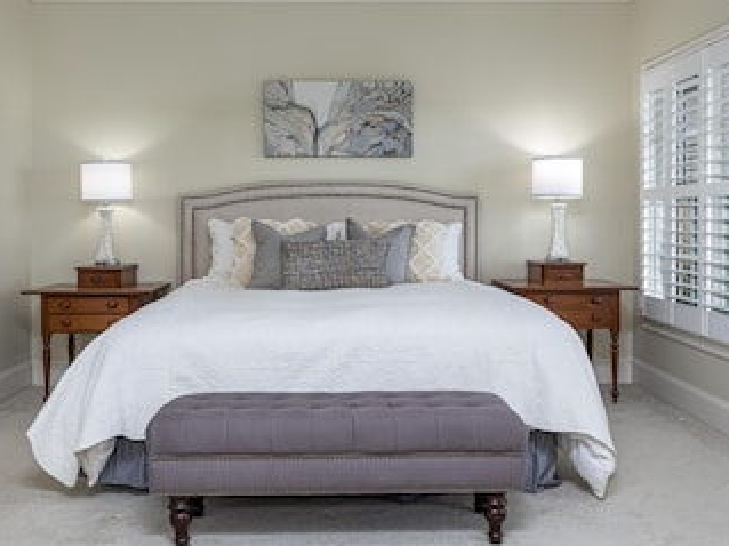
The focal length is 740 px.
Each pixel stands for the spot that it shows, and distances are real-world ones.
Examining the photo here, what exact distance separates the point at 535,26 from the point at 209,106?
2413 millimetres

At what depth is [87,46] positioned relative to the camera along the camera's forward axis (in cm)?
511

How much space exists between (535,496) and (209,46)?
3.70 m

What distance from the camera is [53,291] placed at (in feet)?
14.9

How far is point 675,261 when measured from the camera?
4.70 metres

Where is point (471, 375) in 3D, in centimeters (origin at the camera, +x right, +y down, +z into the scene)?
(43, 41, 306)

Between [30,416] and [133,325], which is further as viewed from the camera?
[30,416]

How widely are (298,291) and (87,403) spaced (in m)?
1.42

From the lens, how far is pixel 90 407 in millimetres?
2928

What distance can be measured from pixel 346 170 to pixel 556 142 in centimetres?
153

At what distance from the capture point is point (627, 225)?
5.41 metres

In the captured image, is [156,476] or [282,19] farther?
[282,19]

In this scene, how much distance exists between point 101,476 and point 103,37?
3.32m

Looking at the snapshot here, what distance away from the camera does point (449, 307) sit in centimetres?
333

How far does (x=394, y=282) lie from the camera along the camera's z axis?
14.8 feet

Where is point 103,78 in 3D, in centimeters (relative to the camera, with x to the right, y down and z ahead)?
(-188, -140, 514)

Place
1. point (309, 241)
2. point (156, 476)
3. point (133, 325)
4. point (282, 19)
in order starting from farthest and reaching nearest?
1. point (282, 19)
2. point (309, 241)
3. point (133, 325)
4. point (156, 476)

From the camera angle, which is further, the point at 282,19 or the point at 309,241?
the point at 282,19

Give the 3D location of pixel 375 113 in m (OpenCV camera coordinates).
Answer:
(0.07, -1.14, 5.19)

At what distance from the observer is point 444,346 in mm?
3056

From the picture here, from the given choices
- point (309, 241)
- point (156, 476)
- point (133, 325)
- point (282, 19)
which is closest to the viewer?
point (156, 476)

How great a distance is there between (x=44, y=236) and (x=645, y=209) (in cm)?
422

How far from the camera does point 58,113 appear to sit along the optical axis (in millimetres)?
5132
